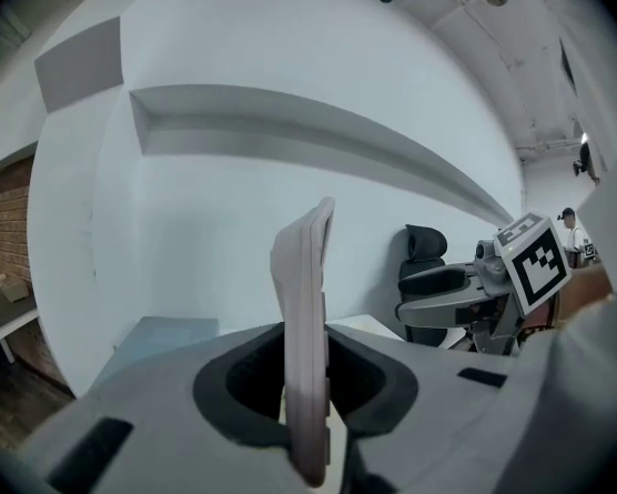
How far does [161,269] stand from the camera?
43.3 centimetres

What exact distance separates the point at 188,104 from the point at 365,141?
0.66 m

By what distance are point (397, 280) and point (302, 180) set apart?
66.3 centimetres

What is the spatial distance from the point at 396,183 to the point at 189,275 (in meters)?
0.93

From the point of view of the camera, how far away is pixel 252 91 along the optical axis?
333 millimetres

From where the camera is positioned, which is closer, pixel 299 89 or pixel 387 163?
pixel 299 89

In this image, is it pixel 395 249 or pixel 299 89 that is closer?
pixel 299 89

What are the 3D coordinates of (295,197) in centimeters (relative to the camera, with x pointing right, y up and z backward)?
(-4.4, 17.4, -56.3)

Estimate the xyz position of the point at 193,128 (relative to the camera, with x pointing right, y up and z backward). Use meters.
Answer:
(-0.380, 0.396, -0.410)

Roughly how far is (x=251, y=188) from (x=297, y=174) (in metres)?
0.17

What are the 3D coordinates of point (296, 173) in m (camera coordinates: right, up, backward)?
(-0.040, 0.257, -0.552)

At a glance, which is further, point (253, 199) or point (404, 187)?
point (404, 187)

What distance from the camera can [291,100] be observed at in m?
0.38

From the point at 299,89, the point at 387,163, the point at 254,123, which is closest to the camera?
the point at 299,89

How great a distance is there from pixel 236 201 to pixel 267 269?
249 millimetres

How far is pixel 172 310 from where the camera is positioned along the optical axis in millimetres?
456

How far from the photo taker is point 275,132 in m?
0.51

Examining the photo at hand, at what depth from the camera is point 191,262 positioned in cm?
46.9

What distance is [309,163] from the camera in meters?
0.56

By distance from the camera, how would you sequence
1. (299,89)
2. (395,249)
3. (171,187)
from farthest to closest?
(395,249), (171,187), (299,89)

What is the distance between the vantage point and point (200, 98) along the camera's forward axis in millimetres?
326

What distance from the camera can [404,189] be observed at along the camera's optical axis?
2.404 ft

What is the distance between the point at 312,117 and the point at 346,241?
18.52 inches
